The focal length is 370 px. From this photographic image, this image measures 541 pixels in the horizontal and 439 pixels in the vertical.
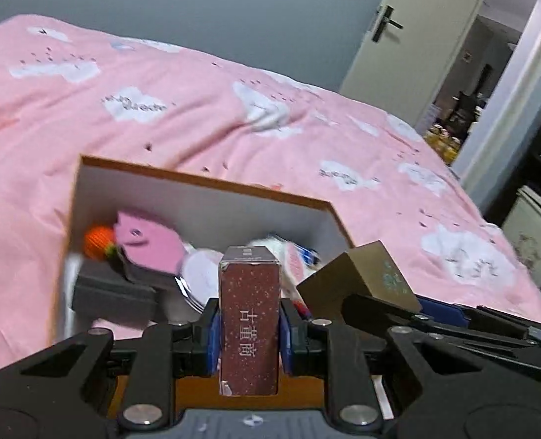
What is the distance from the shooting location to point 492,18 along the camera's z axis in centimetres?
408.4

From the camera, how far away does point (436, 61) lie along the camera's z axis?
228.7 centimetres

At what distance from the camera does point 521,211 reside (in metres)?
1.924

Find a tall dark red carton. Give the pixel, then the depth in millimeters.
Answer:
(249, 324), 131 millimeters

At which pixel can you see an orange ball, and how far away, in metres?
[98, 239], 0.352 metres

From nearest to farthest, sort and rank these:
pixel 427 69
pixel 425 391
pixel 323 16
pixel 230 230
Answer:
1. pixel 425 391
2. pixel 230 230
3. pixel 323 16
4. pixel 427 69

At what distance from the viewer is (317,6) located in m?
1.944

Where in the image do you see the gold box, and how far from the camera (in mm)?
(369, 280), 199 mm

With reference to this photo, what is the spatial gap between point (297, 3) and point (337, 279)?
84.72 inches

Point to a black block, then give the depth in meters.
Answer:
[115, 295], 0.290 meters

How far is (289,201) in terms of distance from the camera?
0.434 metres

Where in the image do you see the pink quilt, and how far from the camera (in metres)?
[4, 166], 0.354 metres

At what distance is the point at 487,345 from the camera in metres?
0.138

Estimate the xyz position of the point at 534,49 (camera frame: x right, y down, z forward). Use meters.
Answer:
(2.394, -1.510, 2.405)

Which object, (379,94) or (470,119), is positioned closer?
(379,94)

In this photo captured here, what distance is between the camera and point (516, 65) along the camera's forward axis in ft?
8.667

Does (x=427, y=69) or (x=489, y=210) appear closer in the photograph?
(x=489, y=210)

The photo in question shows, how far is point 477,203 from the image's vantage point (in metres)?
2.160

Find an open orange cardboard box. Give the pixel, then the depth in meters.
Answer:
[201,181], 0.381 meters

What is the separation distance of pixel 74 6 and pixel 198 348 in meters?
2.132

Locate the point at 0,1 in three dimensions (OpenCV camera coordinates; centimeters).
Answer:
(-146.1, -120.5, 133.4)

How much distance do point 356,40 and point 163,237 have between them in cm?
222.4

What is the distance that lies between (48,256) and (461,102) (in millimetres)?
5147
